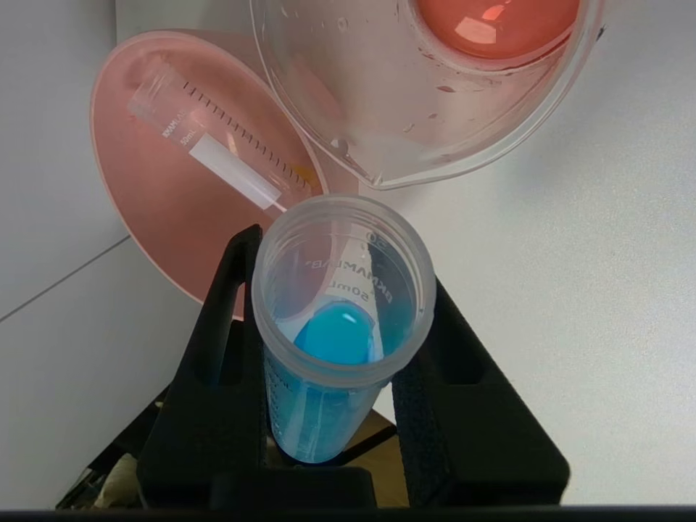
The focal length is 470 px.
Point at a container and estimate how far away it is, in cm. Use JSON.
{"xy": [425, 95], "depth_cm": 16.6}
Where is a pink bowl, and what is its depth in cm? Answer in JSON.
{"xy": [164, 217], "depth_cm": 28.7}
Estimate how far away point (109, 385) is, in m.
0.580
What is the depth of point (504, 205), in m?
0.227
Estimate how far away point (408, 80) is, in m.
0.171
